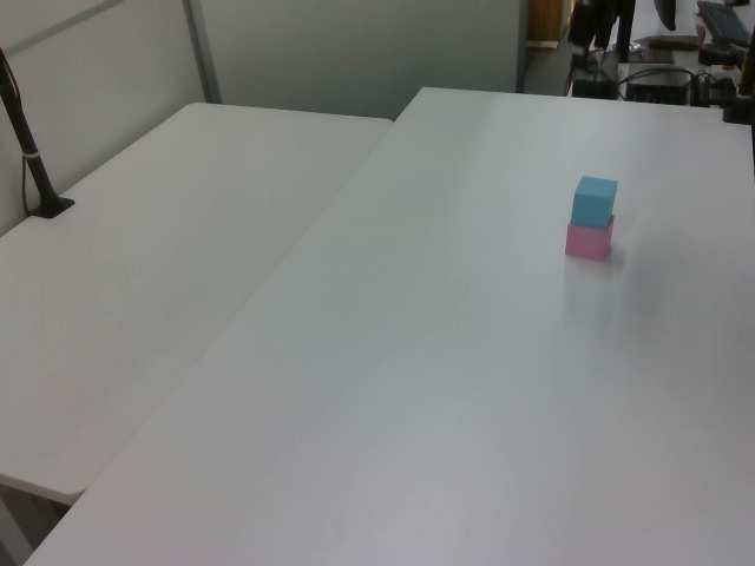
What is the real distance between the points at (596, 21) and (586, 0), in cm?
4.0
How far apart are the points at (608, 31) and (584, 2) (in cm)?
13.2
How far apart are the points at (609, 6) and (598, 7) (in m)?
0.021
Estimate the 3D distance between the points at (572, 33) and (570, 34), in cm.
0.4
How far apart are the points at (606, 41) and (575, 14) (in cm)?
13.6
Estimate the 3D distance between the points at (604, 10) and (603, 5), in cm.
0.8
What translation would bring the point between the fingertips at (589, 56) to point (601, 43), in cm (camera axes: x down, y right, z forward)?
-2.7, 2.5, 2.3
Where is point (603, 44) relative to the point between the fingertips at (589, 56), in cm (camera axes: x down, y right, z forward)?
-2.5, 2.9, 2.1
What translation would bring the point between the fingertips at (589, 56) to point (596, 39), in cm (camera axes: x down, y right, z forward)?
-3.3, 1.8, 2.4
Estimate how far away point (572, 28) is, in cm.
102.3
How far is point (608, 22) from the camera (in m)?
1.107
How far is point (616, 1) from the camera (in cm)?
105.0
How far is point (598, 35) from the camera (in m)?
1.125
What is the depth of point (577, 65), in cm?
106.7
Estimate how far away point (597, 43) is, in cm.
113.3
